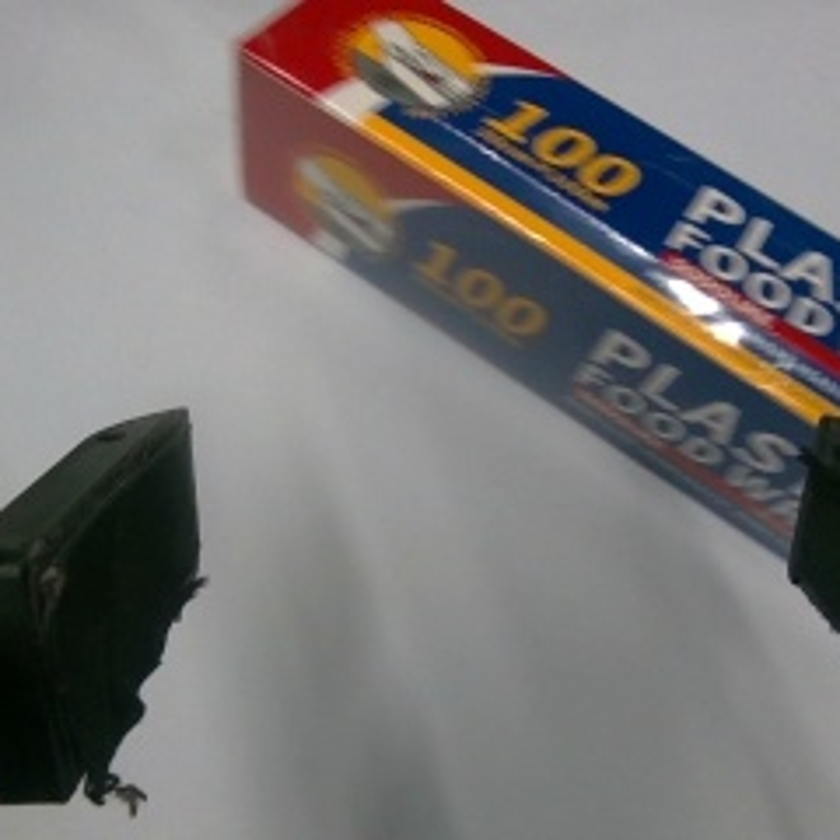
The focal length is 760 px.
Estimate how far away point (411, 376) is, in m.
0.211
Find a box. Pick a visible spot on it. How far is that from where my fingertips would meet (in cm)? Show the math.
Where the fingertips would meet: pixel (478, 463), depth ~ 11.2 cm
Box: pixel (624, 274), depth ~ 16.9 cm
Ahead = object depth - fingertip depth = 16.9 - 11.2 = 5.7 cm
Right of the fingertips ~ 3.7 cm
Down from the fingertips ~ -3.9 cm
Straight-line distance = sqrt(ahead**2 + right**2 + down**2) = sqrt(5.7**2 + 3.7**2 + (-3.9)**2) = 7.8 cm
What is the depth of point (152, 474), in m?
0.082
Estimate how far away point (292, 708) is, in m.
0.170
